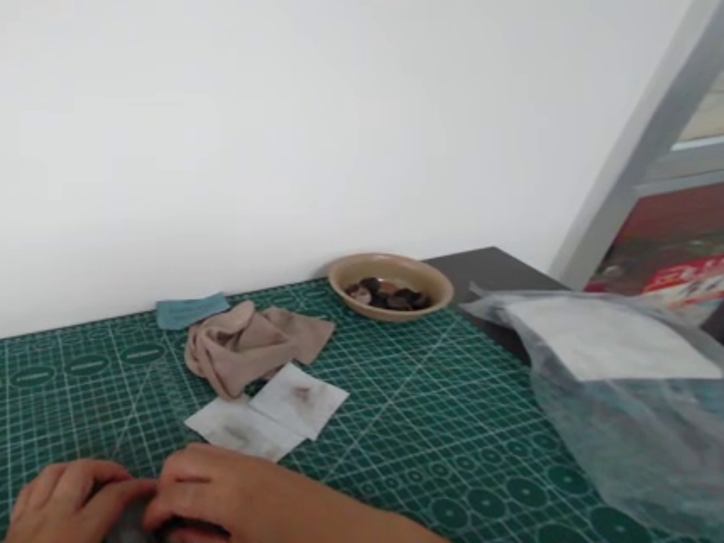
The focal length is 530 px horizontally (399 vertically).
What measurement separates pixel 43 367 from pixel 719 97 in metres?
0.892

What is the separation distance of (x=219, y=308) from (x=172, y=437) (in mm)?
177

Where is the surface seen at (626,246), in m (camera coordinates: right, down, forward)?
(0.694, -0.116, 1.843)

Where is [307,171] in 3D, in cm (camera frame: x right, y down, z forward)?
(-13.2, -33.2, 134.9)

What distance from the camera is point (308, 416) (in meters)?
0.458

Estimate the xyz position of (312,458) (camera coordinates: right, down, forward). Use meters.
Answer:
(-0.042, 0.177, 0.429)

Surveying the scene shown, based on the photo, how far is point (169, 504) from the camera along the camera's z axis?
323 mm

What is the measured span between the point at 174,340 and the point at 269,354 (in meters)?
0.099

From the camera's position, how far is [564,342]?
21.23 inches

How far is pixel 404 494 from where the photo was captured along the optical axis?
424 mm

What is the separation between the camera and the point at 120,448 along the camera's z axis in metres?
0.396

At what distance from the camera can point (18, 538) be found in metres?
0.298

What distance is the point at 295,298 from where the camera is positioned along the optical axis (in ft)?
1.925

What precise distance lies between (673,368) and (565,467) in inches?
5.63

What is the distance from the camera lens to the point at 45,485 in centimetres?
32.4

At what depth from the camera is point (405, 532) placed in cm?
34.0

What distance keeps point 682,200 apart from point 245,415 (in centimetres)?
146.8
